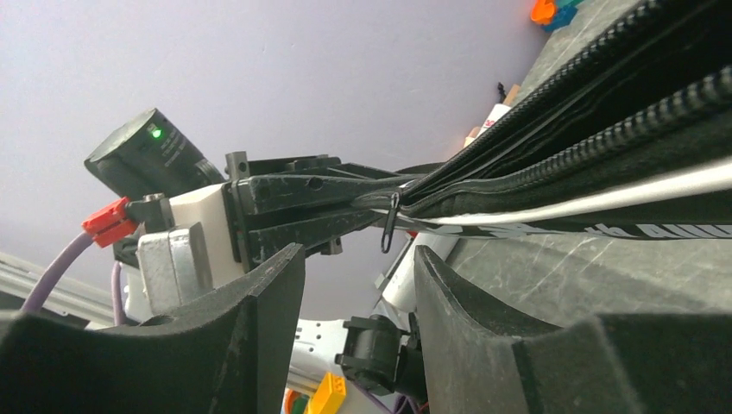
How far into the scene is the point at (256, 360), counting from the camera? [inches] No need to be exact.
~3in
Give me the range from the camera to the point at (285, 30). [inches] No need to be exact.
~26in
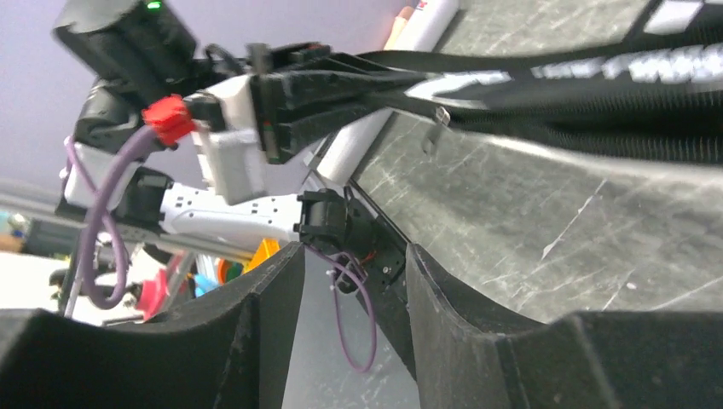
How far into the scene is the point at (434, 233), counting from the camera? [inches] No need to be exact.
~22in
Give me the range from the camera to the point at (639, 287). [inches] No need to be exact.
~14in
